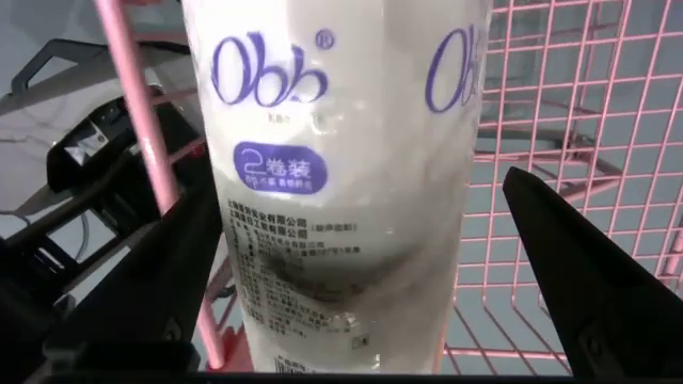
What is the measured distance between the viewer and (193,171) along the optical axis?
2.247ft

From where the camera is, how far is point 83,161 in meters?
0.71

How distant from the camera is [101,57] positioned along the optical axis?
1.965 feet

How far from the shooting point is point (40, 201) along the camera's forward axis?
0.72 meters

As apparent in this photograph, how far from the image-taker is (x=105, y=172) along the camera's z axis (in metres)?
0.72

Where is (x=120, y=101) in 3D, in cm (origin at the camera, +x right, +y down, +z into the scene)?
(-40.8, -17.1, 64.0)

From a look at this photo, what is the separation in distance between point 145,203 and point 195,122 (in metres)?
0.20

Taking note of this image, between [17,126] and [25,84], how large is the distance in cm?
8.3

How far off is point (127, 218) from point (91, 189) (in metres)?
0.08

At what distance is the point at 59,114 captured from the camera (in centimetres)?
62.1

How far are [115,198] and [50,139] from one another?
0.16 meters

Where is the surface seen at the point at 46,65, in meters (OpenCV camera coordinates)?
(-0.539, -0.236, 0.633)

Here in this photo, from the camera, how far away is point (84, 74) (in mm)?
604

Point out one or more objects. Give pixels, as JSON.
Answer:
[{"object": "white roll pack", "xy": [342, 160]}]

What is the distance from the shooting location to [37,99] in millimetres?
618
